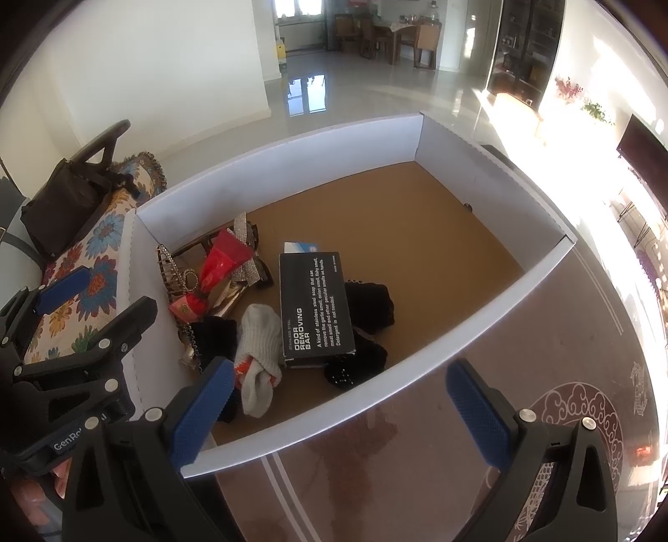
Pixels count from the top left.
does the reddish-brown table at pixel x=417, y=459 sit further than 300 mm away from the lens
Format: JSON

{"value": false}

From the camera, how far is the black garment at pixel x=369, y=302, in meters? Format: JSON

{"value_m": 0.239}

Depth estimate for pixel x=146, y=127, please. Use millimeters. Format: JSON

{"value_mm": 1283}

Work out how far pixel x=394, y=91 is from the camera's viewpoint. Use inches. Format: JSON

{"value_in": 83.5}

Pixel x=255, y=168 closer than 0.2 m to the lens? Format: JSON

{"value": false}

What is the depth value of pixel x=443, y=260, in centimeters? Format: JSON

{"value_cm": 29.3}

